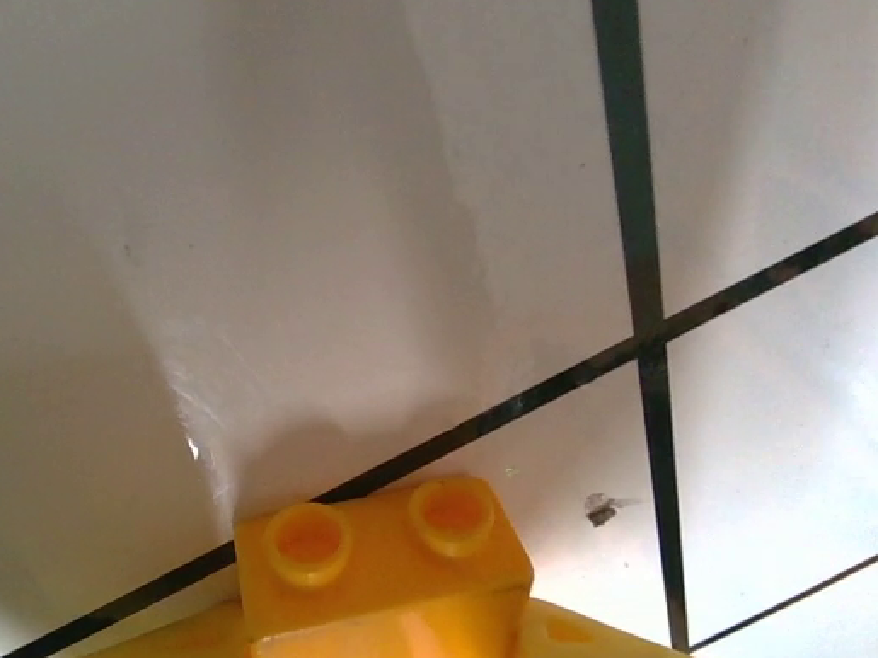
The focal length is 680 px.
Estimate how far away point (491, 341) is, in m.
0.07
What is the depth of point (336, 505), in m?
0.08
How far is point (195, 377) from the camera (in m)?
0.06
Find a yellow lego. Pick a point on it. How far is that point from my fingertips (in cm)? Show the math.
Where the fingertips would meet: pixel (373, 633), depth ≈ 9.4 cm
Yellow lego: pixel (384, 600), depth ≈ 7.3 cm
Ahead = object depth − fingertip depth = 7.3 − 9.4 = -2.1 cm
Right of the fingertips ≈ 0.1 cm
Down from the fingertips ≈ -1.1 cm
Distance = √(ahead² + right² + down²) = √((-2.1)² + 0.1² + (-1.1)²) = 2.4 cm
